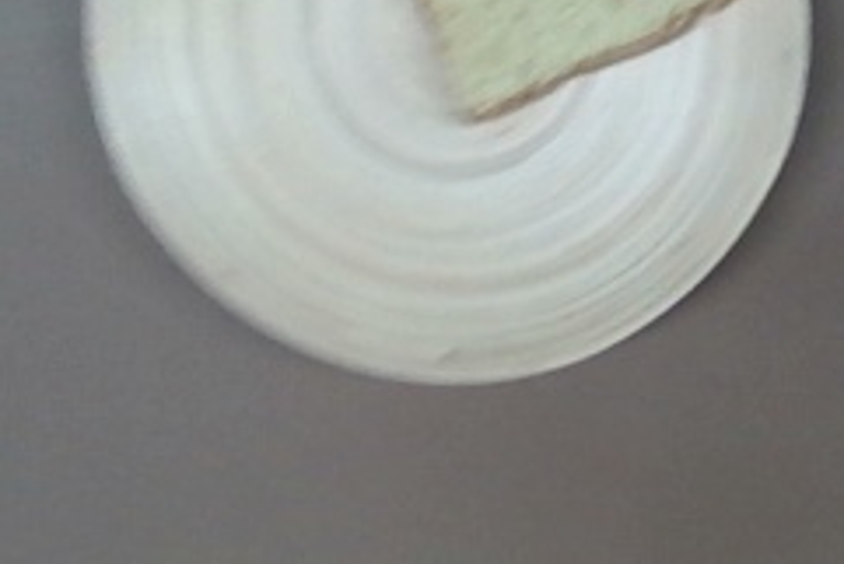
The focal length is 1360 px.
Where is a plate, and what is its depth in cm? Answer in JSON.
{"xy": [422, 243], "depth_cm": 61.1}
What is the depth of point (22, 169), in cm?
62.5
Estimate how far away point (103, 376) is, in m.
0.64
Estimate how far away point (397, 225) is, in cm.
61.0
